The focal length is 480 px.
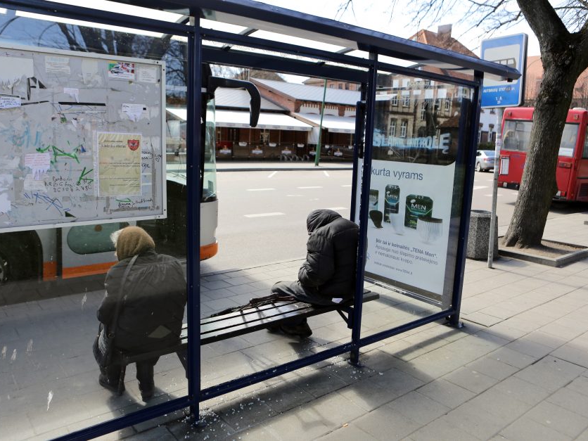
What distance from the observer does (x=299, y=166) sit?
90.6 ft

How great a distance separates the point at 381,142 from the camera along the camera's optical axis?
5.13m

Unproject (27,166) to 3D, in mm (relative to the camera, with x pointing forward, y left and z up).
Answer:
(2372, 1316, 267)

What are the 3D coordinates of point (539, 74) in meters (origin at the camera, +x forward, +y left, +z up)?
(40.43, -20.37, 12.13)

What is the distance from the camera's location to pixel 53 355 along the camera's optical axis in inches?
104

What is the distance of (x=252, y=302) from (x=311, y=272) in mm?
585

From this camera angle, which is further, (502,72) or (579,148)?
(579,148)

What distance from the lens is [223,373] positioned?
12.2 feet

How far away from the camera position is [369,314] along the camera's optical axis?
515cm

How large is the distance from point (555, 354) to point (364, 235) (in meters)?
2.16

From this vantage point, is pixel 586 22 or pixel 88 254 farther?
pixel 586 22

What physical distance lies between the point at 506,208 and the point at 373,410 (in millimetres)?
13069

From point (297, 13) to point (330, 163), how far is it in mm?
29551

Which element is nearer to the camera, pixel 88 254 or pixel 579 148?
pixel 88 254

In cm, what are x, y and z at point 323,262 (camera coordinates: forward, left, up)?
(388, -23, -34)

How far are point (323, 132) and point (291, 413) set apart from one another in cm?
2985

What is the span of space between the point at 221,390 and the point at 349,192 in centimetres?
1396

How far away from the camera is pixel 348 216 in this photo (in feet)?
37.9

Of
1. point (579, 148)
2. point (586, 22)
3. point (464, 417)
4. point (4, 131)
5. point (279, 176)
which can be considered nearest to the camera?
point (4, 131)

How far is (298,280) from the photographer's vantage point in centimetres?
422

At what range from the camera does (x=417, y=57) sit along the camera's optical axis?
13.0 ft

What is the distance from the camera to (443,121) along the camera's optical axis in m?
4.71

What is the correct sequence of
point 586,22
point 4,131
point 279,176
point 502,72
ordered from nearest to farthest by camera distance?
point 4,131
point 502,72
point 586,22
point 279,176
